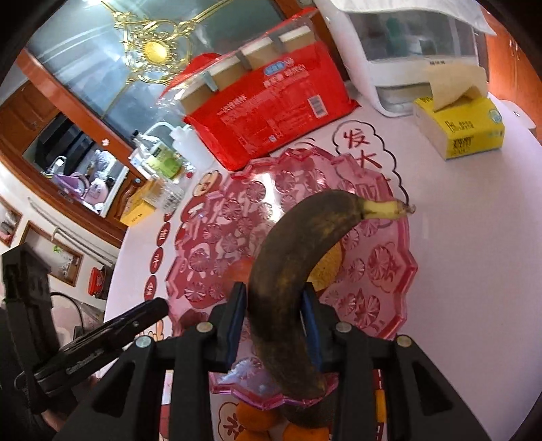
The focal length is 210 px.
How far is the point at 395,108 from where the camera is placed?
25.5 centimetres

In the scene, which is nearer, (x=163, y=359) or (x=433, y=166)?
(x=163, y=359)

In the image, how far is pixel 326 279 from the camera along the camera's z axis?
19.2 centimetres

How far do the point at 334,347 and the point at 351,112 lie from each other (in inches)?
15.72

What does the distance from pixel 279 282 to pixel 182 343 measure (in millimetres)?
55

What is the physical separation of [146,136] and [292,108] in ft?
1.306

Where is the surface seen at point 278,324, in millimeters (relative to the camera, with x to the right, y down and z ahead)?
(3, 46, 99)

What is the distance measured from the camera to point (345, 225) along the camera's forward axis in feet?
0.359

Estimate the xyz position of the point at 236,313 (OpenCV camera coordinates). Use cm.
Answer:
(-1.5, 3.5, 8.5)

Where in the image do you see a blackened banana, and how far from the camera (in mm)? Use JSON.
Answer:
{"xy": [287, 257], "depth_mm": 103}

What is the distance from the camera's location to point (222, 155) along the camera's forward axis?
1.201 ft

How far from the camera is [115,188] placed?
1.181m

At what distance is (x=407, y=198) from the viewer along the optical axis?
0.690 ft

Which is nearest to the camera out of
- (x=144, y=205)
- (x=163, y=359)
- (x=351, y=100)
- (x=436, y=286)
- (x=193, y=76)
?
(x=163, y=359)

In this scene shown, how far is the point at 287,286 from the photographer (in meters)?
0.101

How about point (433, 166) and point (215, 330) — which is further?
point (433, 166)

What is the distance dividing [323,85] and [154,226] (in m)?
0.509

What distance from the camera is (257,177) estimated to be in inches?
10.56
